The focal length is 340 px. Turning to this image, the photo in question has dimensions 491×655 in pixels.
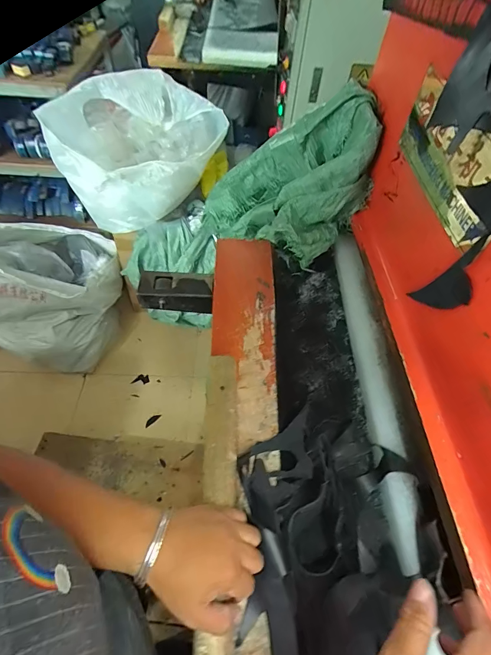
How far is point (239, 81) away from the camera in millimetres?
1099

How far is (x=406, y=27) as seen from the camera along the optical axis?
0.52 m

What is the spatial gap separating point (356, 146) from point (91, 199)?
858mm

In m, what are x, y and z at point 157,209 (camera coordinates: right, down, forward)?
(-0.300, -0.402, 1.172)

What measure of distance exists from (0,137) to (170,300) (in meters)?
0.94

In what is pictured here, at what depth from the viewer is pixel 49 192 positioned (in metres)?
1.33

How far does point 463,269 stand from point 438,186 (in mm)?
126

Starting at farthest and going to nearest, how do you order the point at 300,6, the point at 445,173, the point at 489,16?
the point at 300,6, the point at 445,173, the point at 489,16

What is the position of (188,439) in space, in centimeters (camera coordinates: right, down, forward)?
(-24.2, 47.7, 146.4)

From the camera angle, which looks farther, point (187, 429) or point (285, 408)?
point (187, 429)

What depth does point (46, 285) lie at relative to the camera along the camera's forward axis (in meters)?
1.27

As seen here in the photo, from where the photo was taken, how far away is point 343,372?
1.861ft

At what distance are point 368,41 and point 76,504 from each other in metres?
1.34

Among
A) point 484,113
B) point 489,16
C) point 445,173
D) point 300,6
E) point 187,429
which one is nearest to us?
point 484,113

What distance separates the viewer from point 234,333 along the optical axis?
0.57 m

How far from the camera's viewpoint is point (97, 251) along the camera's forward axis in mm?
1472

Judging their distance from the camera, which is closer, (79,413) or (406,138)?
(406,138)

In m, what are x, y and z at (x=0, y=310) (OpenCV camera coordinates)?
(-0.919, -0.065, 1.292)

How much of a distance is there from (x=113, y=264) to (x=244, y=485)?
1190 mm

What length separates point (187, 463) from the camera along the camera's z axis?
1.30 meters

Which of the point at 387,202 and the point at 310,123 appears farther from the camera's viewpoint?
the point at 310,123

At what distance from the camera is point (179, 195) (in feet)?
3.75

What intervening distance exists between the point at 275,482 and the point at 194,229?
1.08m
